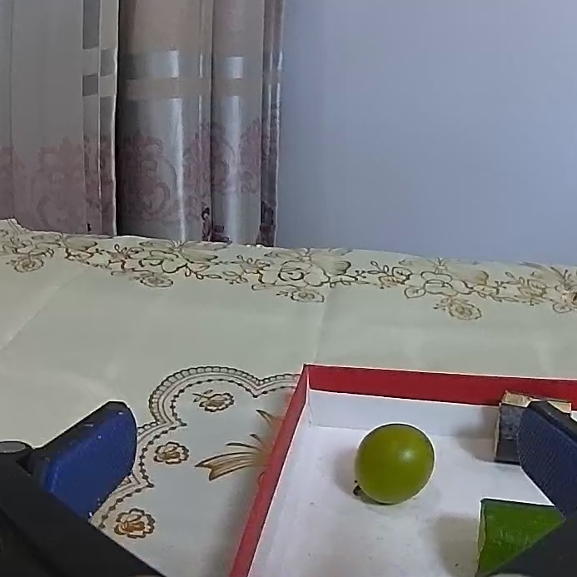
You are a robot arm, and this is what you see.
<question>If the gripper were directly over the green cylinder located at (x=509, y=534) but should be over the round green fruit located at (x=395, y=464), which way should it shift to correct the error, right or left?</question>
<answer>left</answer>
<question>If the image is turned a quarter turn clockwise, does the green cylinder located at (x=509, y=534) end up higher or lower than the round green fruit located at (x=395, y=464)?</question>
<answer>lower</answer>
